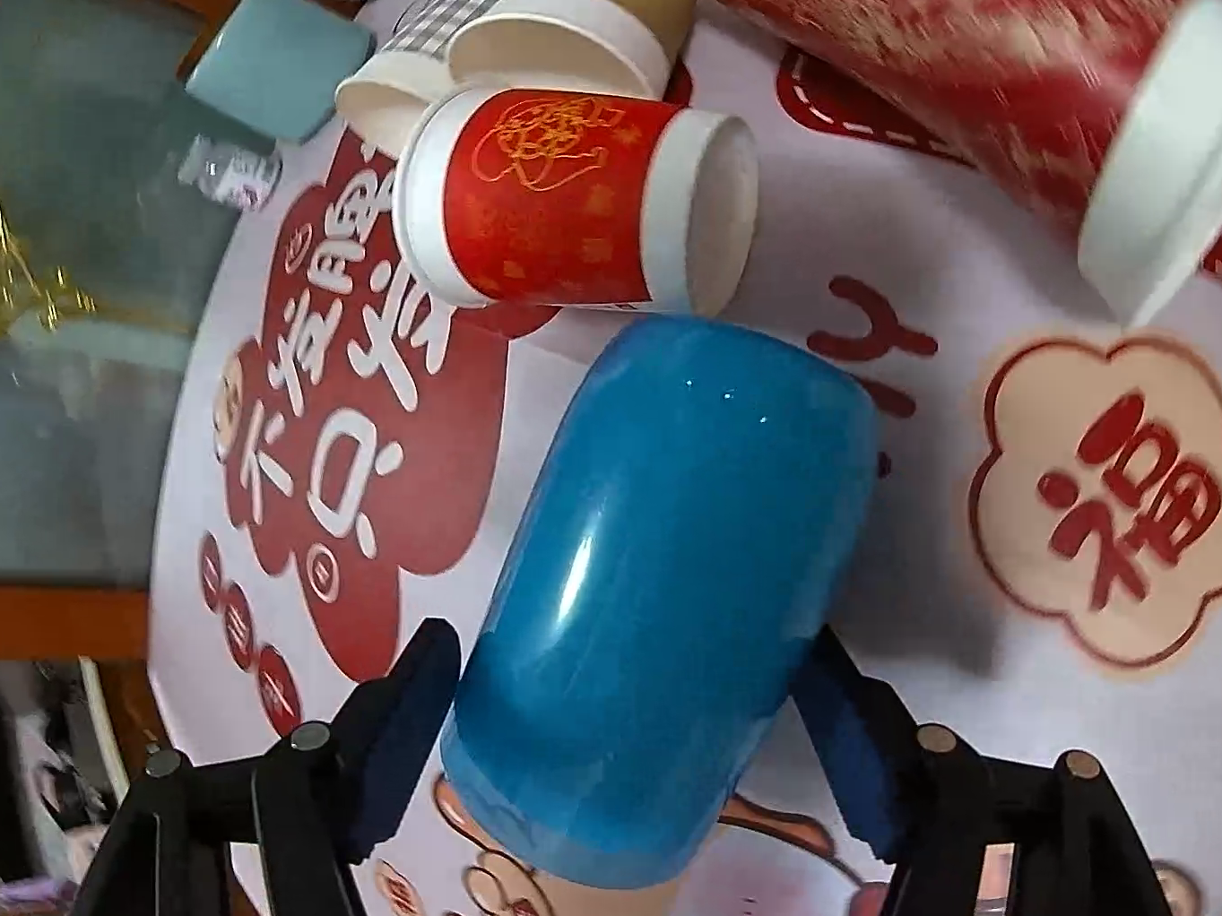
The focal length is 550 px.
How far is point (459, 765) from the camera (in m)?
0.10
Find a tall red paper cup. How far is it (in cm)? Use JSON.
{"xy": [526, 195], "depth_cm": 11.3}
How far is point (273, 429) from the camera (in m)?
0.28
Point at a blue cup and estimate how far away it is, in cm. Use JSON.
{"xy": [696, 511], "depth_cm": 8.9}
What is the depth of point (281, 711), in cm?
26.1
